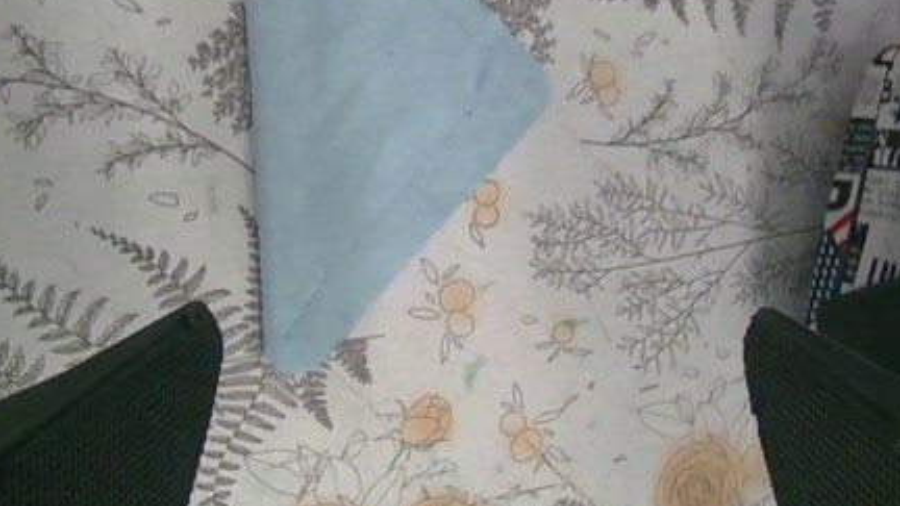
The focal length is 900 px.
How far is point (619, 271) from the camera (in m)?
0.329
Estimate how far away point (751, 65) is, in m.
0.344
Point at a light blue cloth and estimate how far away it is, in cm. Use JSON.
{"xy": [398, 88], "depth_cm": 29.4}
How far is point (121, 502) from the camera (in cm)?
11.0
